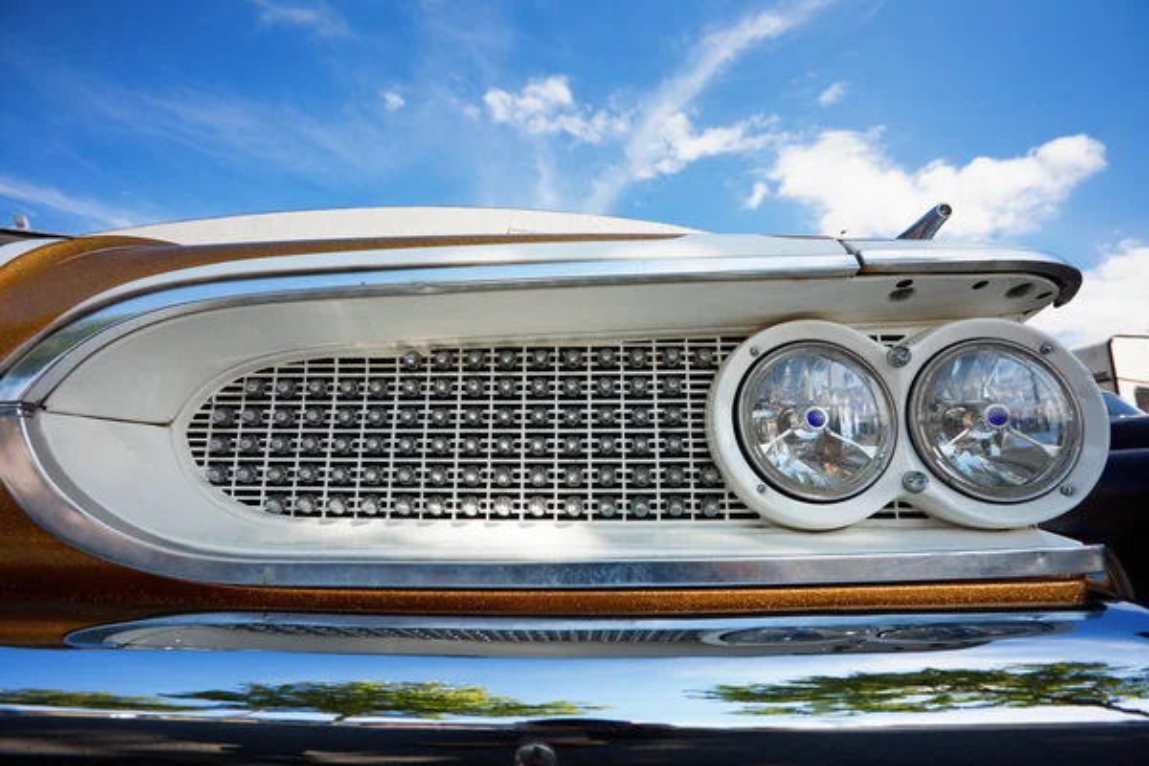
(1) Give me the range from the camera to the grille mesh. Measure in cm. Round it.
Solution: ~81 centimetres
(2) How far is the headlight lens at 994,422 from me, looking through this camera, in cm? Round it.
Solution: ~73 centimetres
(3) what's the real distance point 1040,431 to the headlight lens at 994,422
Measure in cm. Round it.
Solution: ~4 centimetres
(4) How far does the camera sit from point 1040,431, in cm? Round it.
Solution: ~73 centimetres
